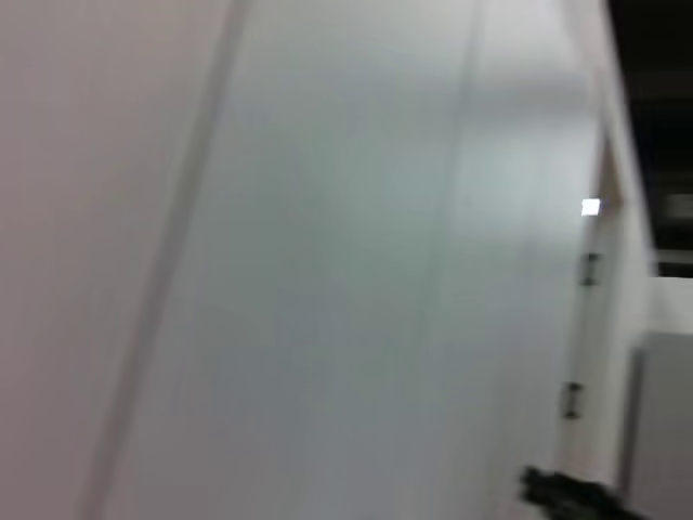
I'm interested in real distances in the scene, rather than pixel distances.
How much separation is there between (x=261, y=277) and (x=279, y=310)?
0.105ft

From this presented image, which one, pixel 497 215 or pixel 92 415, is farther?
pixel 497 215

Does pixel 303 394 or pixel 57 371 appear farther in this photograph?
pixel 303 394

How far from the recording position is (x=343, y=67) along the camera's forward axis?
49.4 cm

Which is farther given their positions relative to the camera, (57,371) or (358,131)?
(358,131)

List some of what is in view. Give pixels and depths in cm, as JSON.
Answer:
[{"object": "pale wall panel", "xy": [326, 272], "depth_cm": 49.4}]

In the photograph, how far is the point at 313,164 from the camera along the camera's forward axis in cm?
46.9

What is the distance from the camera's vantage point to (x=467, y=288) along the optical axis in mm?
765

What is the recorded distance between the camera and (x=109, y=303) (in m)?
0.326

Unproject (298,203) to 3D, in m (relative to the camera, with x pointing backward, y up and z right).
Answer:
(-0.456, 0.041, -0.028)

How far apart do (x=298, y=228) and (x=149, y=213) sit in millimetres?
135

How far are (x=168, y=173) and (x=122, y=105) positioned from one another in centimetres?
4.3

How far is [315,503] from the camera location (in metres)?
0.503

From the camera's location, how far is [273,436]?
45.1 cm

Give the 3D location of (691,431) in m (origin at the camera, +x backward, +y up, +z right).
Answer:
(-1.917, -0.487, 1.013)

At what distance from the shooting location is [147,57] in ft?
1.099

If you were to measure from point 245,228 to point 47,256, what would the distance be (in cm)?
13.5

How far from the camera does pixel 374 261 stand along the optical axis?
1.832 feet
